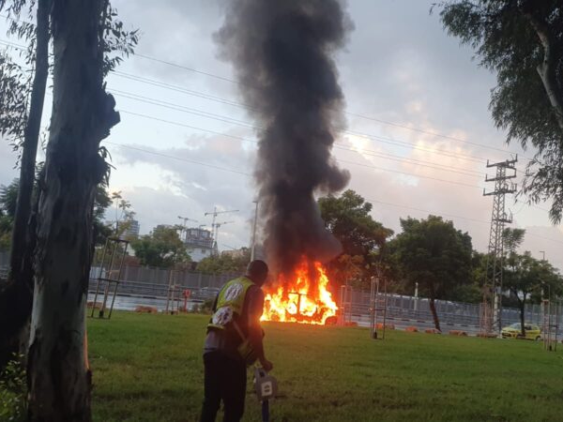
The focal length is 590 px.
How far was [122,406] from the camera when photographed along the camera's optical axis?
641cm

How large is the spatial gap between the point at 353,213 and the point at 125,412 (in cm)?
3421

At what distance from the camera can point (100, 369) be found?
8.51m

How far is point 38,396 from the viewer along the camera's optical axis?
468cm

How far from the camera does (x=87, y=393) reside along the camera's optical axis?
190 inches

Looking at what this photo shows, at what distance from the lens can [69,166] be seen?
489 cm

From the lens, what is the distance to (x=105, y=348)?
1042 cm

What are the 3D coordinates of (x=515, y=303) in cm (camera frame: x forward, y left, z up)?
(6254, -2505, -990)

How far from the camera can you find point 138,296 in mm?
39312

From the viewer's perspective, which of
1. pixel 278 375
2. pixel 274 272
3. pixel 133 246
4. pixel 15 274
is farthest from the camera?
pixel 133 246

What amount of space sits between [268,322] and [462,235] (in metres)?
24.4

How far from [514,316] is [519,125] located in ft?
162

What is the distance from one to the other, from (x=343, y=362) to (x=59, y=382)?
25.3 feet

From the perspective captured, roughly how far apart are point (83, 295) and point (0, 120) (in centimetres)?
486

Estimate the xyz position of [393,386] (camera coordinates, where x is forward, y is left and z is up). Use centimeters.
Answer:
(904, -172, -270)

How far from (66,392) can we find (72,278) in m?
0.88

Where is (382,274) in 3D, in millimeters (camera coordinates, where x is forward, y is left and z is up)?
(41235, -7054, -4429)

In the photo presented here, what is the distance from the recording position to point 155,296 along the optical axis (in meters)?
39.6

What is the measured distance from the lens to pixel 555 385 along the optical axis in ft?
36.5

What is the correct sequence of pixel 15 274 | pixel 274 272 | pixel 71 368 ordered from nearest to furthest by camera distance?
pixel 71 368, pixel 15 274, pixel 274 272

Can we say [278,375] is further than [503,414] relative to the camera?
Yes

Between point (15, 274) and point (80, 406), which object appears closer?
point (80, 406)

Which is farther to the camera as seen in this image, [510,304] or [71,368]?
[510,304]
